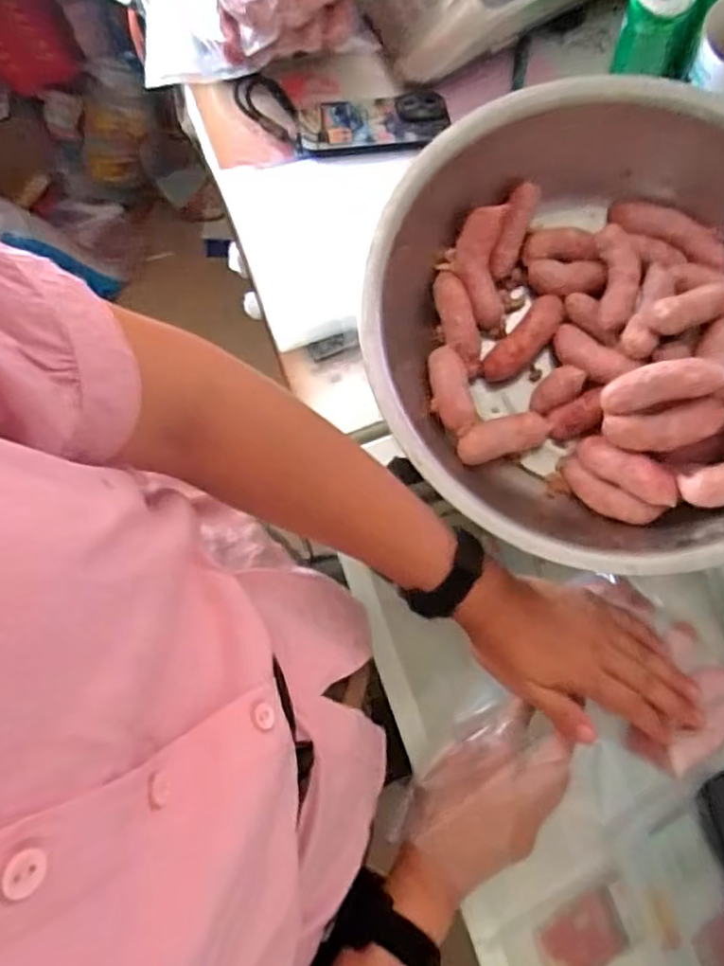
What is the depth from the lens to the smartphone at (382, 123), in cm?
68.3
